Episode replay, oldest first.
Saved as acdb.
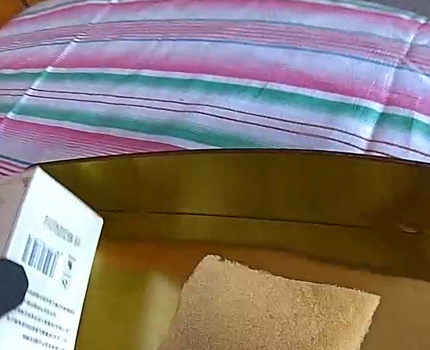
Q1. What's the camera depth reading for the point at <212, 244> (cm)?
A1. I'd estimate 21.9 centimeters.

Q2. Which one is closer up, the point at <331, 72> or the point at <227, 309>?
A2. That's the point at <227, 309>.

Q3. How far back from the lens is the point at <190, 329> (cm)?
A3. 12.3 centimeters, roughly.

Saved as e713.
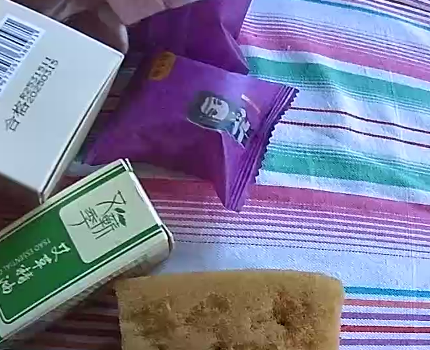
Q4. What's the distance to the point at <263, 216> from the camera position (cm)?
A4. It's 14.7 centimeters away.

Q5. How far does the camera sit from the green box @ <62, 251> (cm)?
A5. It's 11.1 centimeters away.

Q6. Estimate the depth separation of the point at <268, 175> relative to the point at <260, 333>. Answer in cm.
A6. Roughly 5.4 centimeters farther from the camera.

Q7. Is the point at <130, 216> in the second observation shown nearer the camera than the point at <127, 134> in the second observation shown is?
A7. yes

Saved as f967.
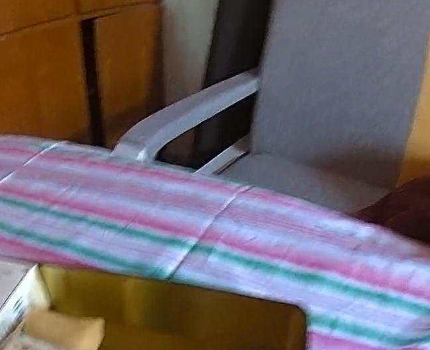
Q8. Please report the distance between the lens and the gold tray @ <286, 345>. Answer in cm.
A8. Looks like 25.3 centimeters.

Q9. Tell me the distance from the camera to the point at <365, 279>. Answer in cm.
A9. I'd estimate 32.1 centimeters.

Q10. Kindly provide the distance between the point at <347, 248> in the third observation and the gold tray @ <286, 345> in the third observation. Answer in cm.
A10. ~13.7 centimeters

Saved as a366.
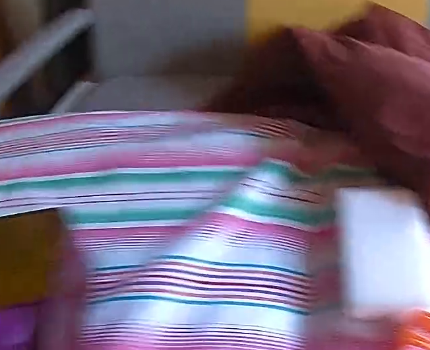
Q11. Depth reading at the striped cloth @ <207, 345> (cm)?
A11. Depth: 21.7 centimeters.

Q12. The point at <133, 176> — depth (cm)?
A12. About 34.9 centimeters.

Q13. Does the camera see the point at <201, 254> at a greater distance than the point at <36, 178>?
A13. no

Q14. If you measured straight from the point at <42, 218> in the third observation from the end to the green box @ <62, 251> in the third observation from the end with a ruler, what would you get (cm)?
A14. They're about 1.3 centimeters apart.

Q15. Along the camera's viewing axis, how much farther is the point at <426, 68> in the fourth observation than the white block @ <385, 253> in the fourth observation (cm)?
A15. The point at <426, 68> in the fourth observation is 7.6 centimeters farther back.

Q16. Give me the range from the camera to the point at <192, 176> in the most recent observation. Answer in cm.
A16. The depth is 34.1 centimeters.

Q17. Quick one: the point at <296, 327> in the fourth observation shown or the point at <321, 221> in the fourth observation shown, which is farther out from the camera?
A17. The farther one is the point at <321, 221> in the fourth observation shown.

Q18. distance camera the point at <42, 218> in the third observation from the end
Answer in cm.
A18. That's 11.5 centimeters.

